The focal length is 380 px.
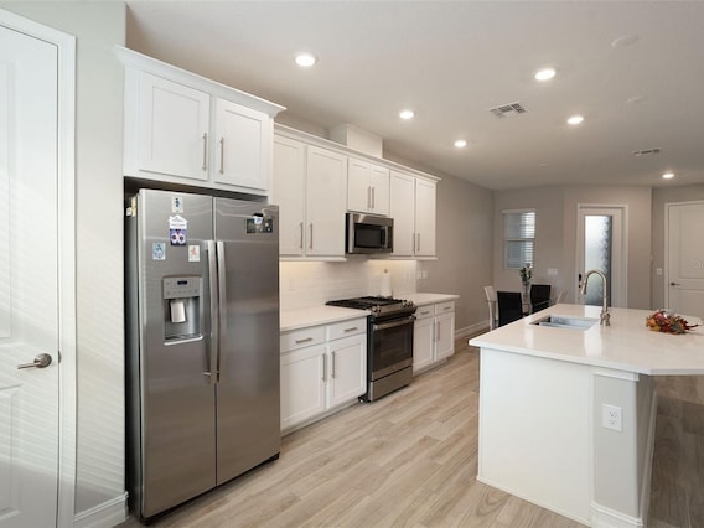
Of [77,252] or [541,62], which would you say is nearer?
[77,252]

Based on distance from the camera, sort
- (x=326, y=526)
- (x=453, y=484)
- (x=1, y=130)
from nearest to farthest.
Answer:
(x=1, y=130)
(x=326, y=526)
(x=453, y=484)

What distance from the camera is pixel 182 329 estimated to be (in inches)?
83.5

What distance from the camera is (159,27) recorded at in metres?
2.23

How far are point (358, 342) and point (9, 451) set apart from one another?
2.43m

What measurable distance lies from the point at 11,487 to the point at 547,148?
5.58 metres

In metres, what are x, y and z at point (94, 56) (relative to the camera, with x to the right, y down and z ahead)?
(-1.31, -1.06, 1.89)

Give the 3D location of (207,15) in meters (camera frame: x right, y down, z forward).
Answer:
(-0.82, -1.41, 2.12)

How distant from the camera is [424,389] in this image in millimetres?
4029

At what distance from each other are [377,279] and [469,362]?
5.68 ft

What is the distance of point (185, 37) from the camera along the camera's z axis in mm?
2346

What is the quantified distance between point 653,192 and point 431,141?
5.54m

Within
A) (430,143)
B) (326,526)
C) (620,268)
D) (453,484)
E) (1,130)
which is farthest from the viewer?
(620,268)

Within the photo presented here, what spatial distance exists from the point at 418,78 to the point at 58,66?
226 cm

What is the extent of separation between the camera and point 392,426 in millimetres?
3168

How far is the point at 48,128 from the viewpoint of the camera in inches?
69.0

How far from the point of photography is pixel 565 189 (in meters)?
7.05

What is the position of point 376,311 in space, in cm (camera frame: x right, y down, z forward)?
(22, 45, 355)

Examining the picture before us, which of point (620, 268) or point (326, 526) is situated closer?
point (326, 526)

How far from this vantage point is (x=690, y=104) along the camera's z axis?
11.2ft

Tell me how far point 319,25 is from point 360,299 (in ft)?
8.78

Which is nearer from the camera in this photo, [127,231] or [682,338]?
[127,231]

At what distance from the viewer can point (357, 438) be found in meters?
2.96
